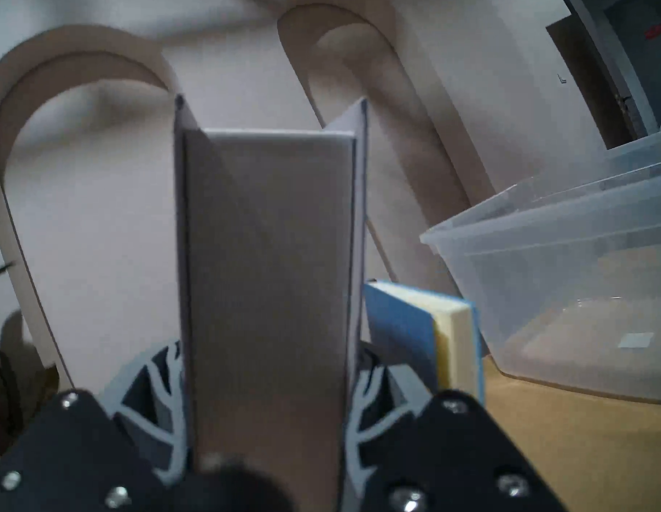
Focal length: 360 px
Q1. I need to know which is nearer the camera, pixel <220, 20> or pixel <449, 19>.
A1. pixel <220, 20>

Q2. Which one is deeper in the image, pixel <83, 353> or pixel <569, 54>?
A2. pixel <569, 54>

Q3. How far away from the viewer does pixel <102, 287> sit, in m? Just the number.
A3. 1.21

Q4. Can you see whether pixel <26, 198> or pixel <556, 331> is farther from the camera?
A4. pixel <26, 198>

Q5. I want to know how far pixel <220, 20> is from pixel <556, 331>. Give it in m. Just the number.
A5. 1.61

